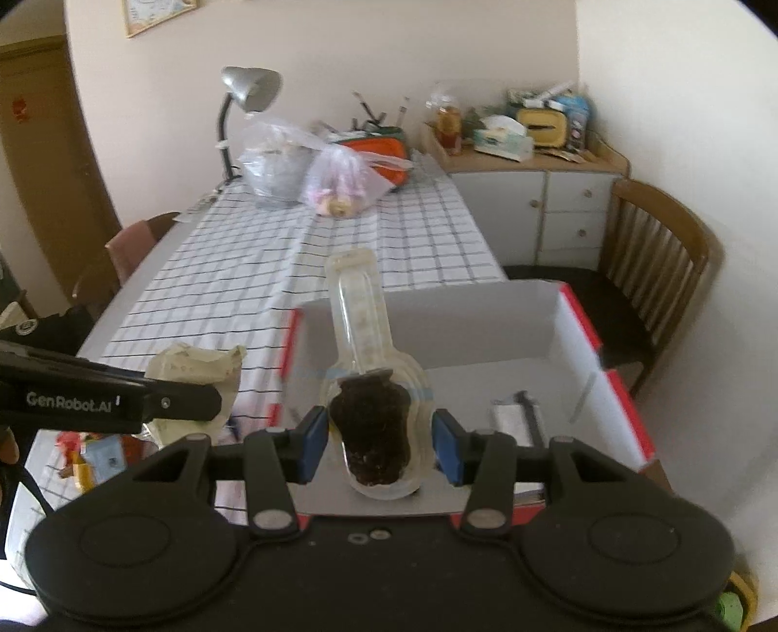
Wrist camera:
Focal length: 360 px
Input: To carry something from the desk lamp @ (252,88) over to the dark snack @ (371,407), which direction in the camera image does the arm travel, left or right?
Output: right
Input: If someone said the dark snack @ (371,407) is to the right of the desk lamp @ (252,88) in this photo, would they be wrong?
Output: no
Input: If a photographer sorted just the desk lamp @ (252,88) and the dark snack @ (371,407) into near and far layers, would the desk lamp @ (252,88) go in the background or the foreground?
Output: the background
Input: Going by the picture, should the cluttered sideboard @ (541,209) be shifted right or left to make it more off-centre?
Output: right
